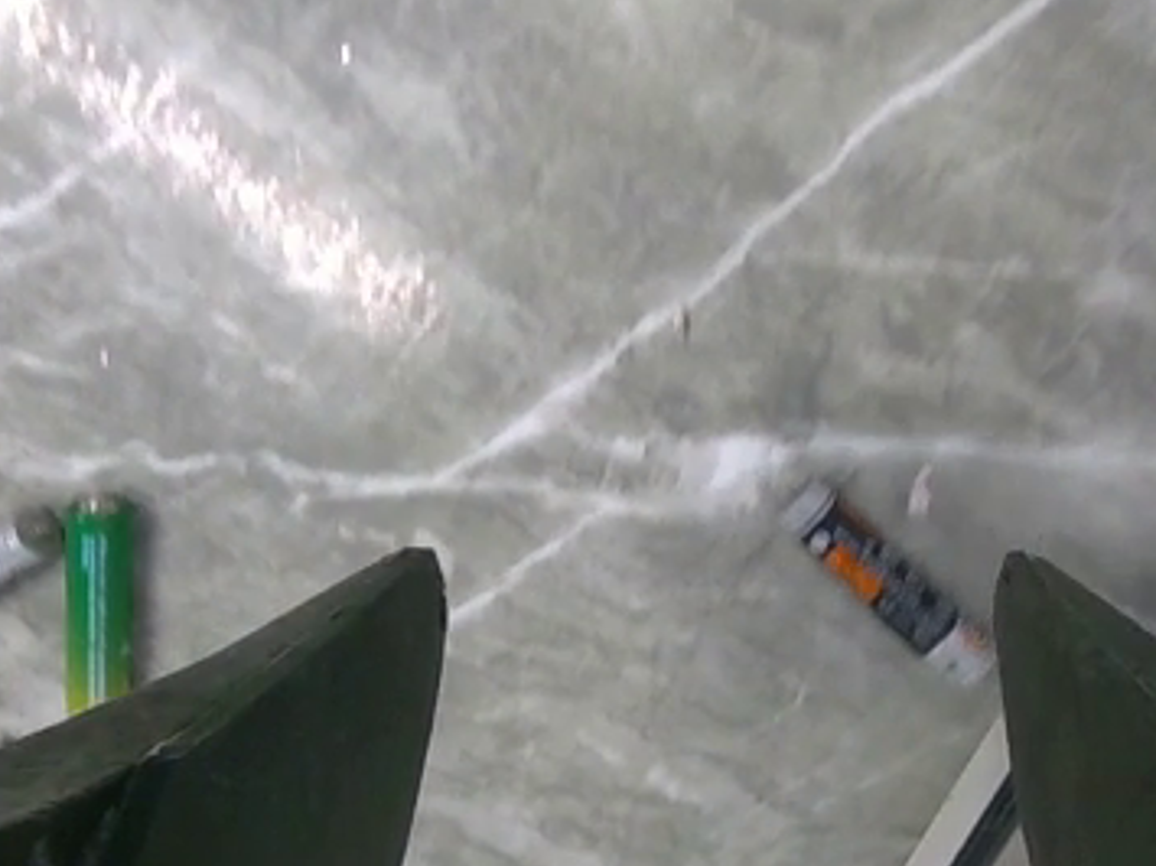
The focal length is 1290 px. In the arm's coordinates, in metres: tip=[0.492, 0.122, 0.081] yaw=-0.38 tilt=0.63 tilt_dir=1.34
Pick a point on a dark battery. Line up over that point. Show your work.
Dark battery: at (845, 542)
Where the gripper would land: (772, 447)
Gap right in the picture ≈ 0.012 m
Gap up in the picture ≈ -0.016 m
Picture right, in the arm's axes = (cos(yaw), sin(yaw)) = (cos(-0.38), sin(-0.38)) = (0.929, -0.371)
Picture up, in the arm's axes = (-sin(yaw), cos(yaw)) = (0.371, 0.929)
Move = gap right × picture right + gap up × picture up = 0.012 × (0.929, -0.371) + (-0.016) × (0.371, 0.929) = (0.005, -0.019) m
New position = tip + move = (0.492, 0.122) + (0.005, -0.019) = (0.497, 0.103) m
Length of the move = √(0.005² + (-0.019)²) = 0.01965 m
Lined up before moving (within 0.02 m)? 0.01965 < 0.02, so yes
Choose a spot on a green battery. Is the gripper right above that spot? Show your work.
Green battery: at (99, 519)
Where the gripper would land: (772, 447)
Gap right in the picture ≈ -0.116 m
Gap up in the picture ≈ -0.015 m
Picture right, in the arm's axes = (cos(yaw), sin(yaw)) = (cos(-0.38), sin(-0.38)) = (0.929, -0.371)
Picture up, in the arm's axes = (-sin(yaw), cos(yaw)) = (0.371, 0.929)
Move = gap right × picture right + gap up × picture up = -0.116 × (0.929, -0.371) + (-0.015) × (0.371, 0.929) = (-0.113, 0.029) m
New position = tip + move = (0.492, 0.122) + (-0.113, 0.029) = (0.379, 0.151) m
Length of the move = √((-0.113)² + 0.029²) = 0.117 m
Lined up (within 0.02 m)? 0.117 ≥ 0.02, so no
